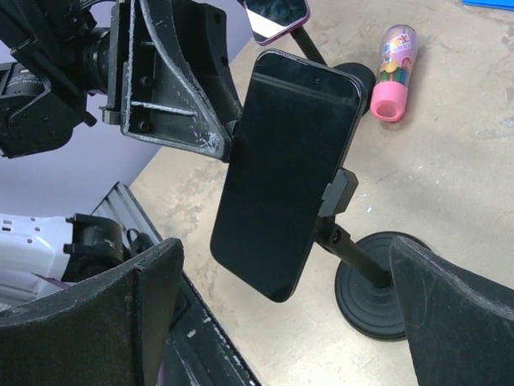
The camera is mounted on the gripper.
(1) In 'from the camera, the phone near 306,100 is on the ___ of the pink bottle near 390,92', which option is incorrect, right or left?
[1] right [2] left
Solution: 1
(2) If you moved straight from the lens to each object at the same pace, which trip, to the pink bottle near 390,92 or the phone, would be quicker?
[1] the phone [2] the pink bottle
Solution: 1
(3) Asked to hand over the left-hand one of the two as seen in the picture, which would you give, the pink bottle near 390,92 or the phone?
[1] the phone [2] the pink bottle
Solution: 1
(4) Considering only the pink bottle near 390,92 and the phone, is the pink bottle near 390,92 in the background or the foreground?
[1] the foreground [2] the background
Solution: 2
